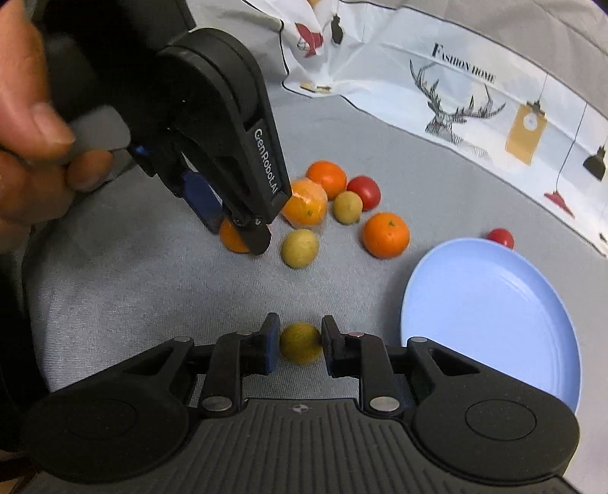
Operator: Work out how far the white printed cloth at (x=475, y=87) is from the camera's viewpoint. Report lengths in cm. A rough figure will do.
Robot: 39 centimetres
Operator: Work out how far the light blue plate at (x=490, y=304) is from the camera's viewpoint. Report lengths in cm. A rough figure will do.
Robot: 21 centimetres
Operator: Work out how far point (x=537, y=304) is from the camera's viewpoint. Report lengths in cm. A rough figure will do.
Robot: 21 centimetres
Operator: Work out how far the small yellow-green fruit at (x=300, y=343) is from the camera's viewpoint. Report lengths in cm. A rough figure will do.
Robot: 13 centimetres
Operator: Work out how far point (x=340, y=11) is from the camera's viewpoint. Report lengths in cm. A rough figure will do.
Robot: 40 centimetres
